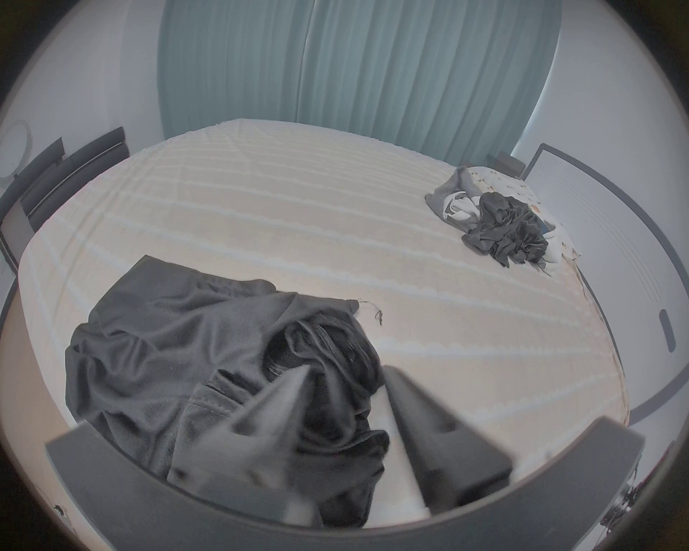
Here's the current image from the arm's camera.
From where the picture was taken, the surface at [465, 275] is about 27.7 centimetres away.
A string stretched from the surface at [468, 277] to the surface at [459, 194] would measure 21.8 centimetres.
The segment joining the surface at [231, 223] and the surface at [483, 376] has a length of 39.4 centimetres.
